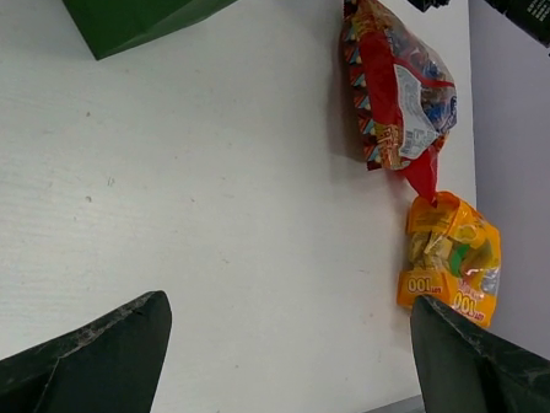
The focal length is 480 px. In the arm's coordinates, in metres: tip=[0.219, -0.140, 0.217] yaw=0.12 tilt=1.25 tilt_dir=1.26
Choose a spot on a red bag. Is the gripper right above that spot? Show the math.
Red bag: at (403, 84)
Where the gripper would land: (20, 311)
Error right in the image ≈ 0.310 m
Error up in the image ≈ 0.240 m
Image right, in the arm's axes = (cos(yaw), sin(yaw)) = (cos(0.12), sin(0.12)) = (0.993, 0.120)
Image up, in the arm's axes = (-sin(yaw), cos(yaw)) = (-0.120, 0.993)
Move = error right * image right + error up * image up = 0.310 * (0.993, 0.120) + 0.240 * (-0.120, 0.993) = (0.279, 0.276) m
Target = tip + move = (0.219, -0.140) + (0.279, 0.276) = (0.498, 0.136) m
Length of the move = sqrt(0.279^2 + 0.276^2) = 0.392 m
Lined up (within 0.02 m)? 0.392 >= 0.02, so no
